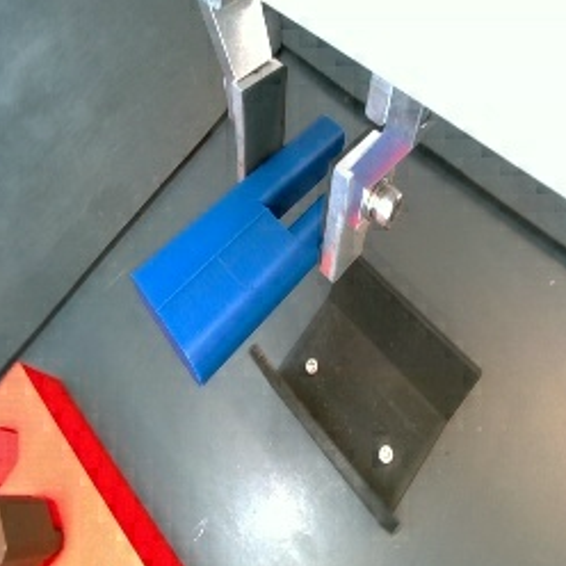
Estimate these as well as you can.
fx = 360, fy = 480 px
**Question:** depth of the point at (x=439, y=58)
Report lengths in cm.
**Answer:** 7.0 cm.

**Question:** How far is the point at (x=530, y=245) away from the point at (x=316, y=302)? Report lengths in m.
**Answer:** 0.187 m.

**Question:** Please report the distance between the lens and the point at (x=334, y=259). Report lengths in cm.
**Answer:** 13.0 cm.

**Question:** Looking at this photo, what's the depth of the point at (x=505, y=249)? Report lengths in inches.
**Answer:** 12.3 in.

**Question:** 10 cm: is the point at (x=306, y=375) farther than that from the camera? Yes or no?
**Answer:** Yes.

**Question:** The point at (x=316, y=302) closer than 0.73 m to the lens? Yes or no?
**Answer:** Yes.

